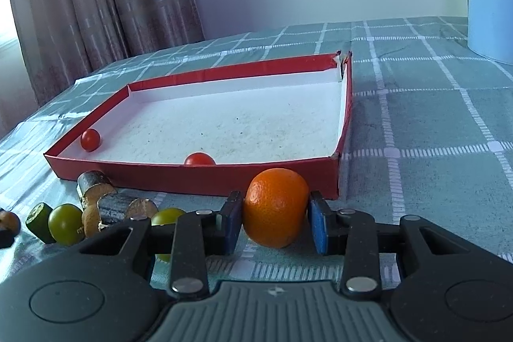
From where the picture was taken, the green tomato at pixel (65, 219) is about seven inches away.
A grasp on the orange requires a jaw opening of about one inch.
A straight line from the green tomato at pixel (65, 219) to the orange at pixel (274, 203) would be seven inches long.
